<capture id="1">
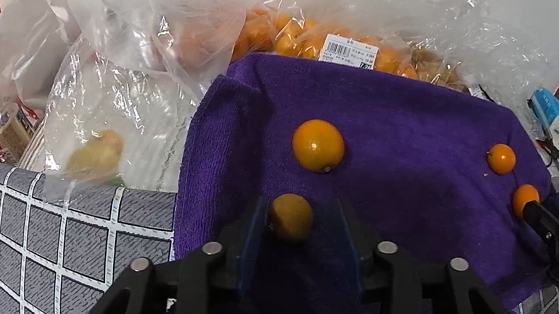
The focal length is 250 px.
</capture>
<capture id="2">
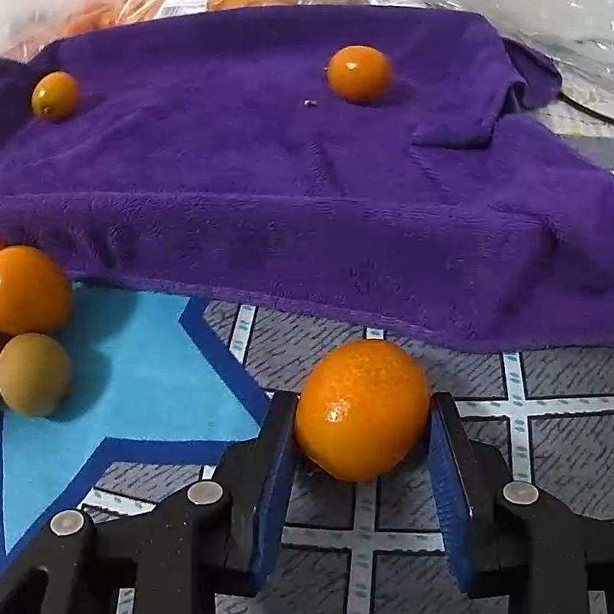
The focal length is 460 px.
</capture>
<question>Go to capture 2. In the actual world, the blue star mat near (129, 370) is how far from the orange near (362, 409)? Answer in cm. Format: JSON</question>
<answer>{"value_cm": 8.4}</answer>
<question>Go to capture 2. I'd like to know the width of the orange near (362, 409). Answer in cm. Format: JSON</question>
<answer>{"value_cm": 3.0}</answer>
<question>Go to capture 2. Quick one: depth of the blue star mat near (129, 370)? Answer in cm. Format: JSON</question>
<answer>{"value_cm": 13.5}</answer>
